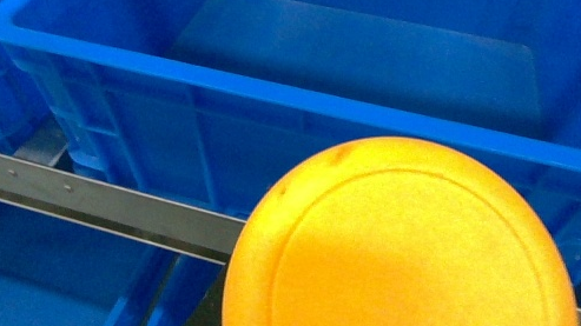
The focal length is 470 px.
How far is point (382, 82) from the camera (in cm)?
50.1
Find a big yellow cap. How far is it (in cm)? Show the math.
Location: (390, 263)
Endpoints: (232, 259), (560, 259)
Size in pixels = 560 − 232 = 328 px
Actual size ≈ 5.1 cm
Distance from the camera = focal length × actual size ÷ size in pixels = 470 × 5.1 ÷ 328 = 7.3 cm
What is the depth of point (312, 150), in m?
0.284
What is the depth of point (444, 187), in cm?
7.6
